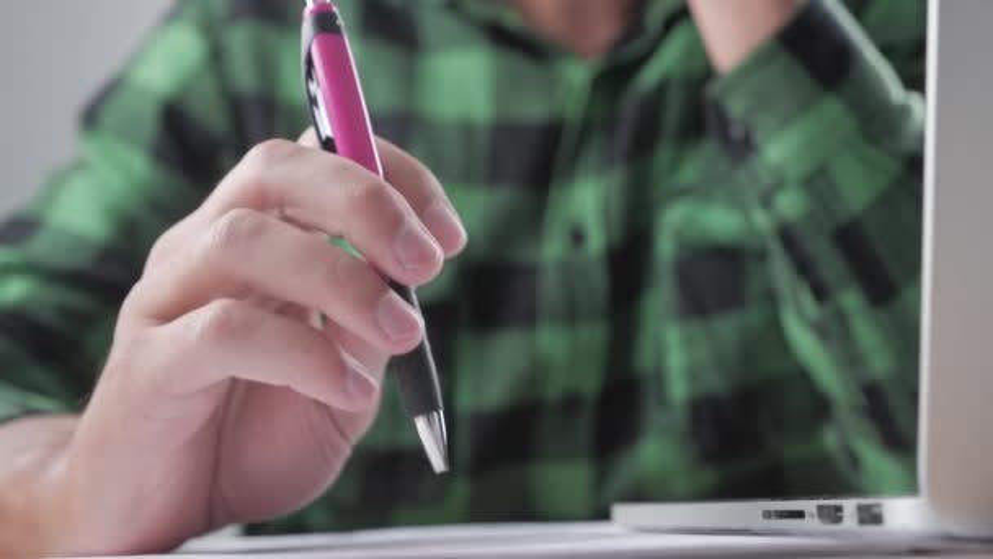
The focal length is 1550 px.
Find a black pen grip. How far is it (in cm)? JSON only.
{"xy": [417, 368], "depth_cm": 40.3}
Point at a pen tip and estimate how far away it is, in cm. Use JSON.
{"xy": [433, 440], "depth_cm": 39.6}
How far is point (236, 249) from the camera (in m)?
0.436
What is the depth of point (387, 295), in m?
0.408
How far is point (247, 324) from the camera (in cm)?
42.9
